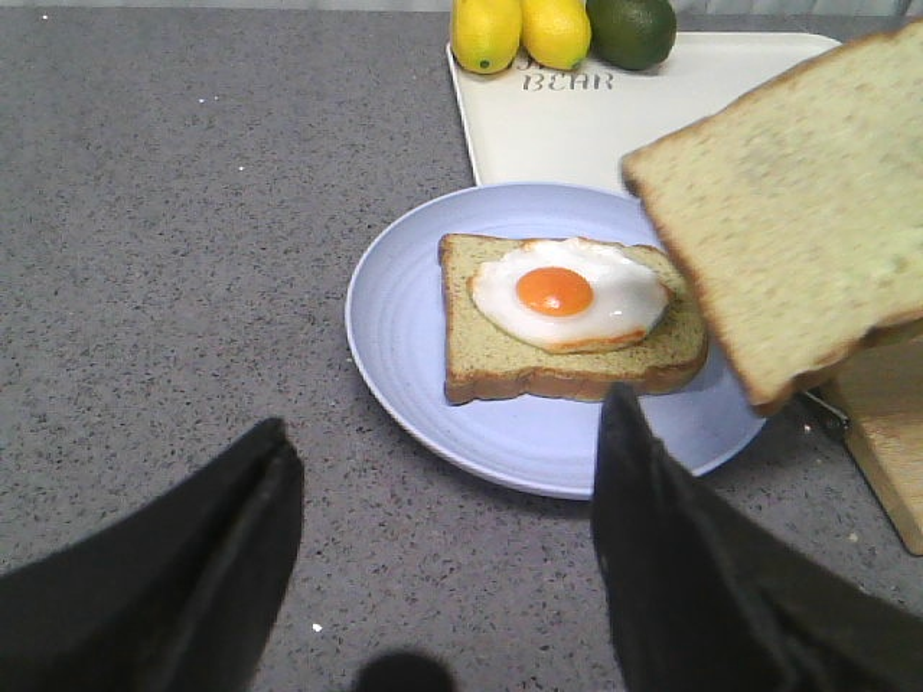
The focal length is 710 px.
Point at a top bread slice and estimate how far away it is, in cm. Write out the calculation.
Position in the image: (783, 201)
Opposite edges: (764, 86), (894, 334)
Span in the image = sqrt((894 - 764)^2 + (334 - 86)^2) = 280 px
Real span: about 10.5 cm
Depth = focal length * real span / span in the image = 710 * 10.5 / 280 = 26.6 cm
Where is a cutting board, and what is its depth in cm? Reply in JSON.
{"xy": [880, 385], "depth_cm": 36.0}
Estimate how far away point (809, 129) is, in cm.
26.7
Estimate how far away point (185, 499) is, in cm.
8.5
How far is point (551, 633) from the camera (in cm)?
28.1
